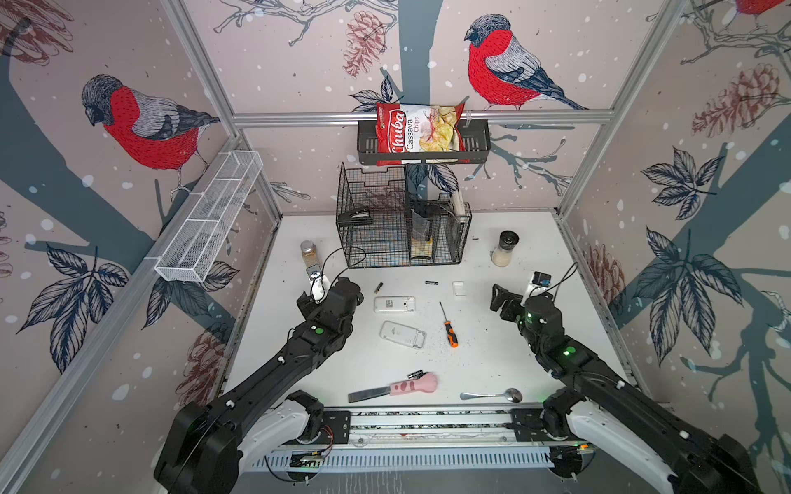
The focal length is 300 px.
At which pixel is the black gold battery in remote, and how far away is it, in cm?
(417, 374), 82.4 cm
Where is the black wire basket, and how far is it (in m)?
(375, 222), 0.890 m
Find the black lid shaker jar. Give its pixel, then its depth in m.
(508, 240), 0.992 m
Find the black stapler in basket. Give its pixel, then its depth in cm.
(356, 217), 90.2 cm
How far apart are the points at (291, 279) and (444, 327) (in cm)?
54.5
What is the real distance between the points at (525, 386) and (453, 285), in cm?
35.3
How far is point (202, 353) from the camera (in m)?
0.829
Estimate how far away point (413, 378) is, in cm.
82.2
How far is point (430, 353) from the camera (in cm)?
87.0
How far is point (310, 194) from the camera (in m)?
1.211
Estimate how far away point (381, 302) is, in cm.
96.0
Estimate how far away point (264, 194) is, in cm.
117.3
